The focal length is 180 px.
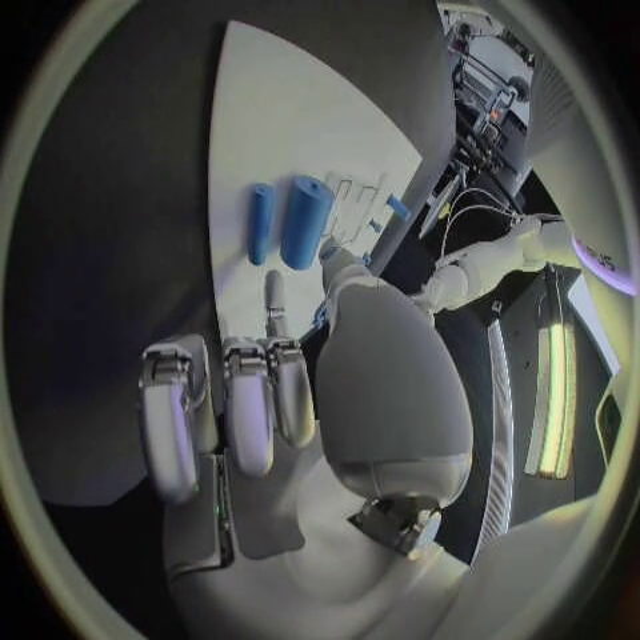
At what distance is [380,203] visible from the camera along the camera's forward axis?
25.7 centimetres

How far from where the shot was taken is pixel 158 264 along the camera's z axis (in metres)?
0.084

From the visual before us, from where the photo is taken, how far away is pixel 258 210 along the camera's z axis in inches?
4.00

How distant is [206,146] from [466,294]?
0.519 metres

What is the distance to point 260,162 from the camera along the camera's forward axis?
9.4cm

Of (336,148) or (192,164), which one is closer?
(192,164)

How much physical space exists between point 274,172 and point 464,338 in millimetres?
2350

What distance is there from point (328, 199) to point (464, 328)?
2.357 meters

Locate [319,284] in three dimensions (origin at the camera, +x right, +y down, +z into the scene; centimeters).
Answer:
(0.8, -4.8, 30.4)

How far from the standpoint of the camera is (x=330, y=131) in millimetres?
111

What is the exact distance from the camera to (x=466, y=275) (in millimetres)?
346

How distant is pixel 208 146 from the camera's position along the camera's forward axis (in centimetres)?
6.6

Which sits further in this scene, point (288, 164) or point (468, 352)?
point (468, 352)

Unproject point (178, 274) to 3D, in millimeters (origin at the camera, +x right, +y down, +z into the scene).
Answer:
(-94, -25, 100)

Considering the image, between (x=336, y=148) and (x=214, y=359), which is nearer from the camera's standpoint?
(x=336, y=148)

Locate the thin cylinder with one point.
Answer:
[262, 222]

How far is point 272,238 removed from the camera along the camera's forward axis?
5.86 inches

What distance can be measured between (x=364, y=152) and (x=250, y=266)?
0.495 feet
